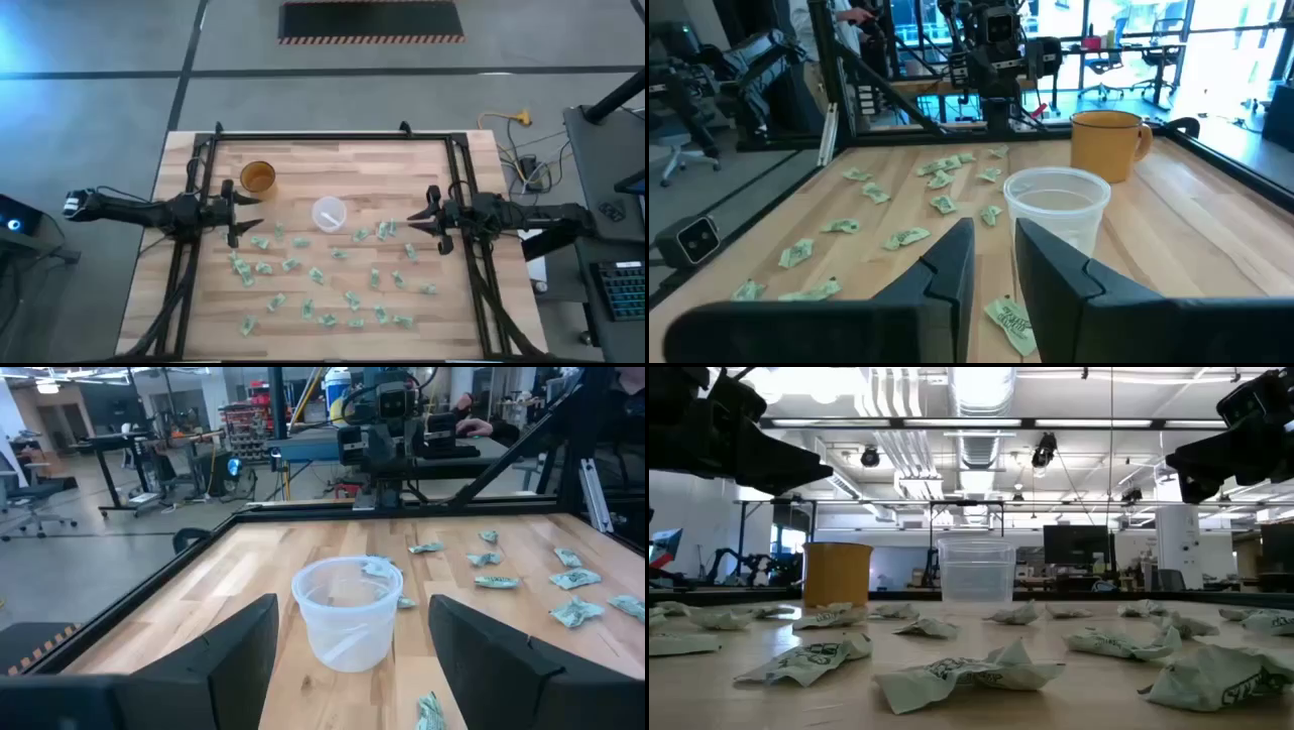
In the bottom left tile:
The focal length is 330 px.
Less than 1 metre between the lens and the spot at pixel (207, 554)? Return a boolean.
True

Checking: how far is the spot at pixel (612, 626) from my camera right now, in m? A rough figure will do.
0.28 metres.

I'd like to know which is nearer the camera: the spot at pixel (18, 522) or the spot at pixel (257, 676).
The spot at pixel (257, 676).

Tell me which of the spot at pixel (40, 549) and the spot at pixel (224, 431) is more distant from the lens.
The spot at pixel (224, 431).

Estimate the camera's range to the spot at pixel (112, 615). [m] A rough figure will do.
0.36 metres.

